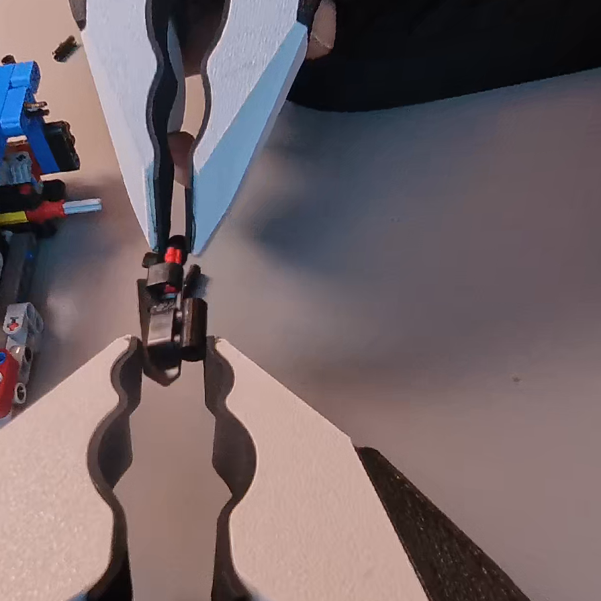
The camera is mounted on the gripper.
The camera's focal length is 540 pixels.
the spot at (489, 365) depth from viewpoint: 191 mm
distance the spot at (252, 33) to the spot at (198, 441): 118 mm
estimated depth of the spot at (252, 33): 157 mm
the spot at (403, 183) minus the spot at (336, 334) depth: 42 mm
